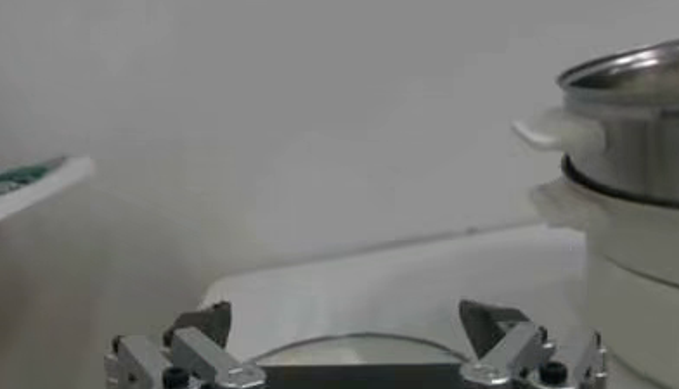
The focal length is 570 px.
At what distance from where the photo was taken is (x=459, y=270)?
2.205 feet

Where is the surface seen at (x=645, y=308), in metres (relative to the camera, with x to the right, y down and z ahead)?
(0.212, 0.079, 0.404)

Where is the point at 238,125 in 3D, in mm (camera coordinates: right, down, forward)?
(-134, -91, 743)

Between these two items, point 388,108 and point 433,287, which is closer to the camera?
point 433,287

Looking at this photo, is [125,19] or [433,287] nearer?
[433,287]

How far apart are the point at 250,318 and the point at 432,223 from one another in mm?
277

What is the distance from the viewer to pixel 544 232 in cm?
72.3

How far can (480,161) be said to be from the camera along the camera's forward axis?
2.445 ft

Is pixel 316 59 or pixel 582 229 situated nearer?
pixel 582 229

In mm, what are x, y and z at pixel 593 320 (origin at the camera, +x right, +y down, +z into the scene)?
(213, 106, 488)

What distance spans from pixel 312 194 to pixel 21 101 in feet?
1.354

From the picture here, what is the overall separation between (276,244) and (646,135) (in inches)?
20.70

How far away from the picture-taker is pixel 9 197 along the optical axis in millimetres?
497

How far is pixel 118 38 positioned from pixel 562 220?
1.894ft

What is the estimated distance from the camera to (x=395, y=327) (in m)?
0.574

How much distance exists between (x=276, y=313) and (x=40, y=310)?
418 millimetres

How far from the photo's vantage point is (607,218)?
1.324 feet

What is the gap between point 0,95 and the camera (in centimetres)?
74.3

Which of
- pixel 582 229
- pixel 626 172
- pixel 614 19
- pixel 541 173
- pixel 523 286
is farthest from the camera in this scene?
pixel 541 173

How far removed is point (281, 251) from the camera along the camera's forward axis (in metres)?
0.792

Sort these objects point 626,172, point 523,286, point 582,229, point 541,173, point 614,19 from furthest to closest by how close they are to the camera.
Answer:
point 541,173
point 614,19
point 523,286
point 582,229
point 626,172

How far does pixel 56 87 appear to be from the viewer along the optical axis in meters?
0.737

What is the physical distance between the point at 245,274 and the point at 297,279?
92 millimetres
